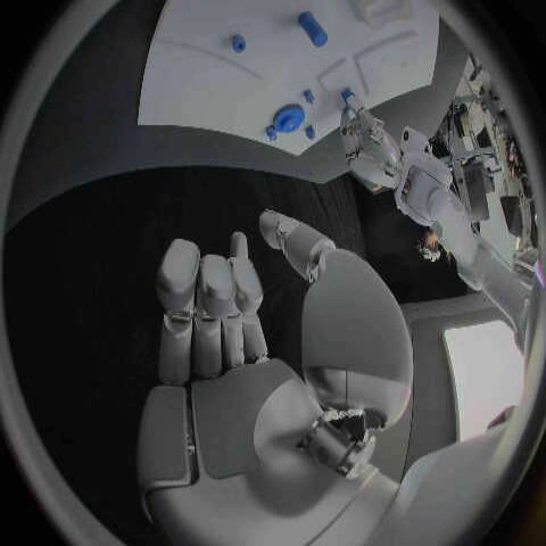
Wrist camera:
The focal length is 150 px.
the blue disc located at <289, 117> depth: 221 millimeters.
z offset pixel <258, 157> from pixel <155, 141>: 190 millimeters.
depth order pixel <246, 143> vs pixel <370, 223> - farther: Pixel <370, 223>.
